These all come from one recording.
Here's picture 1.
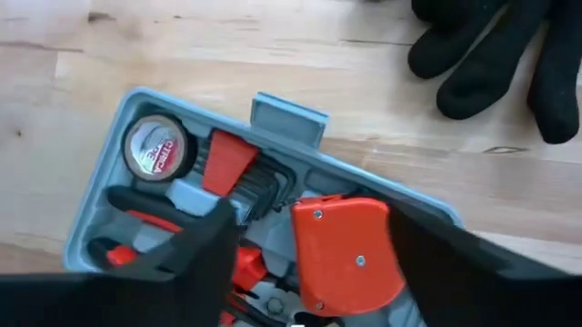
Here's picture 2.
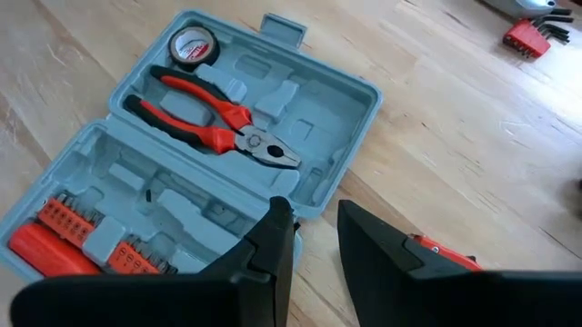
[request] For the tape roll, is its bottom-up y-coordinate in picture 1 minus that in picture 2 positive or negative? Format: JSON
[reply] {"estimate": "negative"}
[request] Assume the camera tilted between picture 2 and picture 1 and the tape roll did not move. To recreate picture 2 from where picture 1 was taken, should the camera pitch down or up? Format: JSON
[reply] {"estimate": "down"}
